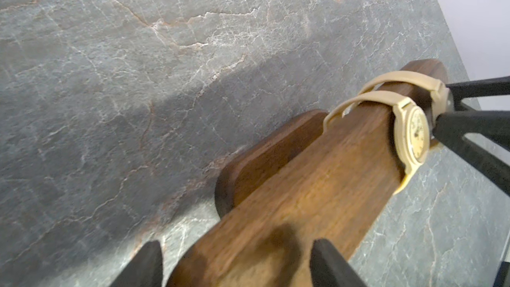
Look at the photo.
Prompt: How should the TCP move, along its own three axes, to reach the cream watch at [410, 120]? Report lengths in millimeters. A rough figure will do.
Response: right 89, up 24, forward 51

